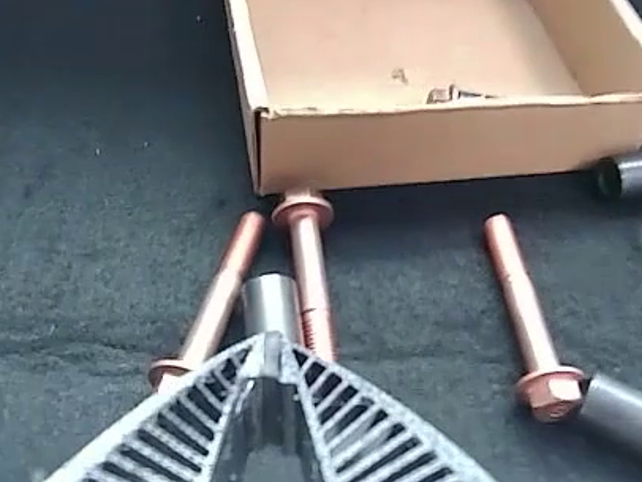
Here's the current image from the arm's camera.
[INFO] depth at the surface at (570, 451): 21.9 cm
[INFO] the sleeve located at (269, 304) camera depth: 25.2 cm
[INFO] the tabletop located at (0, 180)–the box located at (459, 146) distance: 19.5 cm
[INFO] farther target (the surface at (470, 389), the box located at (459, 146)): The box located at (459, 146)
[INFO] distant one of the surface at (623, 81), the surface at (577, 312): The surface at (623, 81)
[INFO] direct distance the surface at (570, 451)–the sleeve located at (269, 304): 10.9 cm
